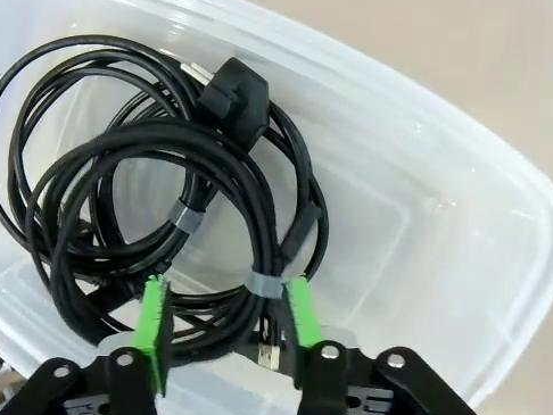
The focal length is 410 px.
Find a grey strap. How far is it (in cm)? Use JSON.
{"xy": [188, 218], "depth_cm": 22.5}
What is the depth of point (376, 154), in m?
0.236
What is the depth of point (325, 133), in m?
0.240
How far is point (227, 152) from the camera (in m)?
0.199
